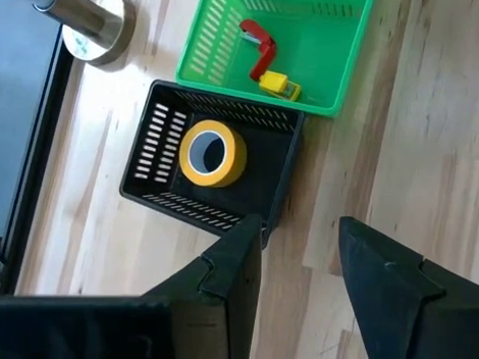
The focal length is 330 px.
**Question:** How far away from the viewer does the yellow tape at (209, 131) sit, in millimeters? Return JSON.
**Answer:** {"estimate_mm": 308}

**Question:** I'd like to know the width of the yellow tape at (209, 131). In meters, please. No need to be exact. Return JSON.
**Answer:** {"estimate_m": 0.07}

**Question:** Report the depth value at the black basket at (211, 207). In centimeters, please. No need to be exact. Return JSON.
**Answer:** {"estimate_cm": 32}

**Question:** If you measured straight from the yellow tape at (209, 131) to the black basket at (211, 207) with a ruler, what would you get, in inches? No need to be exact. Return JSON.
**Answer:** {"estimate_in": 3}

